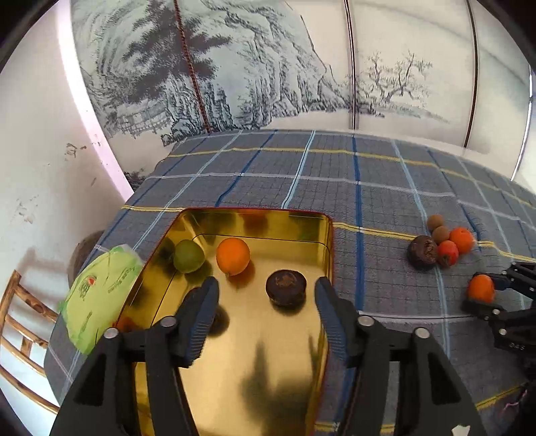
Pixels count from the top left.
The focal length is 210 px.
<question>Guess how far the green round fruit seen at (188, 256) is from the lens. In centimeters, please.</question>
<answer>The camera is 21.1 cm from the green round fruit seen at (188, 256).</answer>
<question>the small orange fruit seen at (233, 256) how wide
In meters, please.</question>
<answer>Roughly 0.035 m.</answer>
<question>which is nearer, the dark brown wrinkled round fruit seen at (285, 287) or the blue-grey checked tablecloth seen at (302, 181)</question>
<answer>The dark brown wrinkled round fruit is in front.</answer>
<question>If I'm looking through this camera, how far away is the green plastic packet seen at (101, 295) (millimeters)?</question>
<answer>151 mm, roughly.</answer>
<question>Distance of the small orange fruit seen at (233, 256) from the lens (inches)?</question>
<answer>I'd say 8.0 in.</answer>
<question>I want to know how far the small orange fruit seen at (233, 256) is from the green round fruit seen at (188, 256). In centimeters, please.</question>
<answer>I'd say 5.2 cm.</answer>
